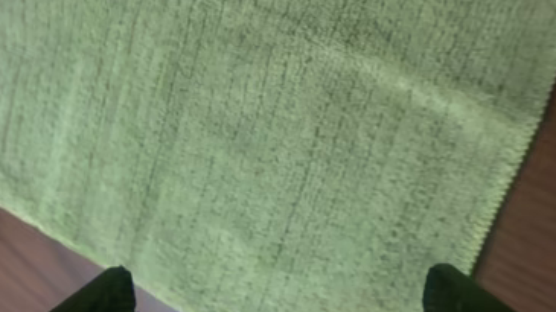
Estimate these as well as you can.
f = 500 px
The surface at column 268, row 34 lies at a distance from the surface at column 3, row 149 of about 17.2 centimetres.
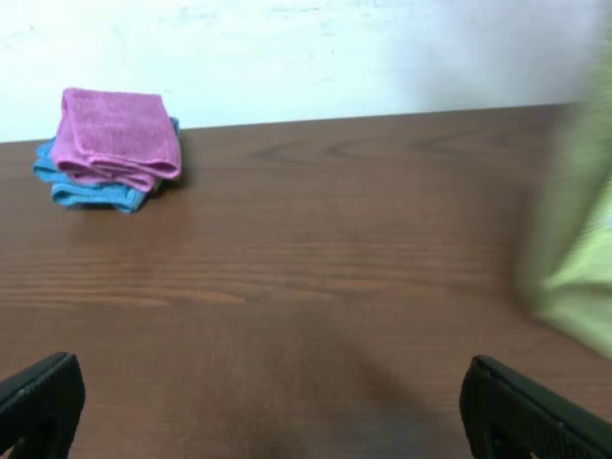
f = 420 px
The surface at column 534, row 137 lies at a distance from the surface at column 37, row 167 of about 58.2 centimetres.
